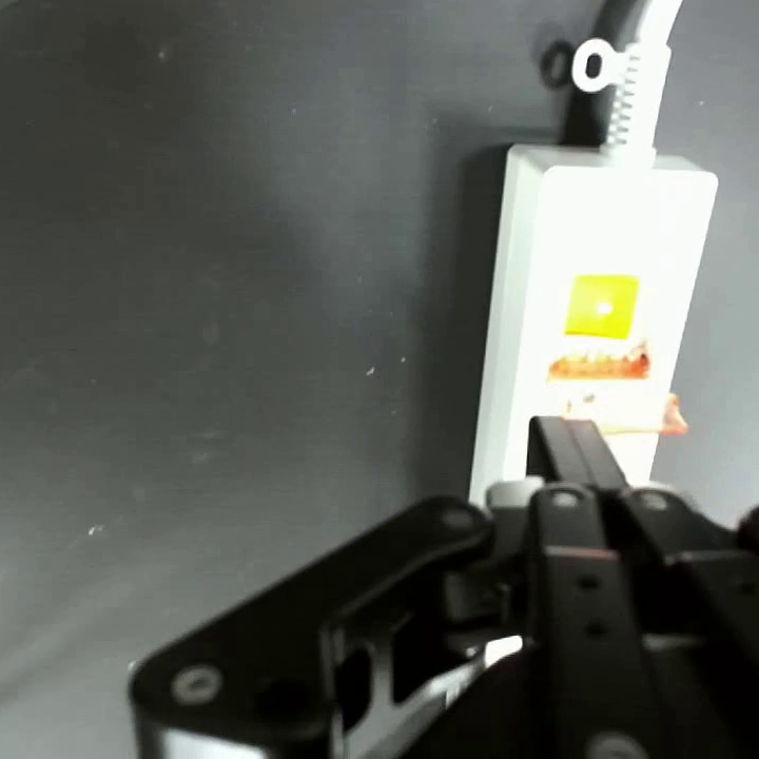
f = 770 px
The lit-looking yellow-orange switch is approximately 20 mm in width.
